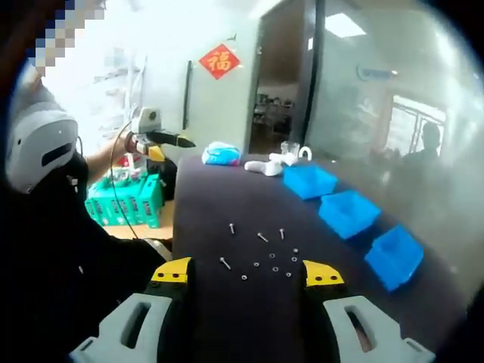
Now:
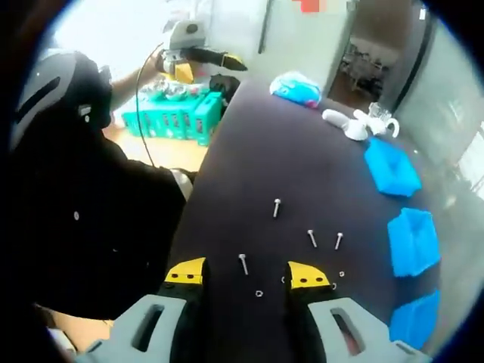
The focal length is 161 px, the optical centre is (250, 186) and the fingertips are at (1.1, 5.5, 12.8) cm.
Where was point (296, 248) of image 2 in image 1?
[254, 245]
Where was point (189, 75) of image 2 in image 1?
[161, 154]
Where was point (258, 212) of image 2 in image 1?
[220, 233]
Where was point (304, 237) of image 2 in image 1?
[257, 238]
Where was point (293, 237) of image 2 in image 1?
[250, 240]
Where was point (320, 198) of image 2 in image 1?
[258, 216]
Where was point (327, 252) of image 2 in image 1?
[278, 242]
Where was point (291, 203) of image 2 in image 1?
[240, 224]
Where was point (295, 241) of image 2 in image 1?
[252, 242]
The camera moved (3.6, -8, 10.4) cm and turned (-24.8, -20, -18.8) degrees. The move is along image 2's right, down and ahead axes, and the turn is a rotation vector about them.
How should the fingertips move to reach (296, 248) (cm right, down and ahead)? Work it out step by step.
In image 1: (254, 245)
Lens distortion: small
With the camera's turn undone = (254, 245) rotated by (24.8, 20, 18.8) degrees = (303, 182)
Disparity in y = 182 − 248 = -66 px
Pixels from centre = 182 − 186 = -4 px
Depth = (focal length × move down − pixels from centre × move ahead) ÷ disparity = (161 × (-8) − (-4) × 10.4) ÷ (-66) = (-1288 − (-41.6)) ÷ (-66) = -1246.4 ÷ (-66) = 18.9 cm
Right of the camera ≈ 5.8 cm
Down from the camera ≈ 7.9 cm
From the fingertips = (right, down, depth) − fingertips = (5.8, 7.9, 18.9) − (1.1, 5.5, 12.8) = (4.7, 2.4, 6.1) cm
Between the fingers? no
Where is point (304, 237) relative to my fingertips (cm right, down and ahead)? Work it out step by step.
In image 1: (257, 238)
Lens distortion: small
With the camera's turn undone = (257, 238) rotated by (24.8, 20, 18.8) degrees = (308, 177)
Disparity in y = 177 − 237 = -60 px
Pixels from centre = 177 − 186 = -9 px
Depth = (focal length × move down − pixels from centre × move ahead) ÷ disparity = (161 × (-8) − (-9) × 10.4) ÷ (-60) = (-1288 − (-93.6)) ÷ (-60) = -1194.4 ÷ (-60) = 19.9 cm
Right of the camera ≈ 7.2 cm
Down from the camera ≈ 6.7 cm
From the fingertips = (right, down, depth) − fingertips = (7.2, 6.7, 19.9) − (1.1, 5.5, 12.8) = (6.1, 1.2, 7.1) cm
Between the fingers? no
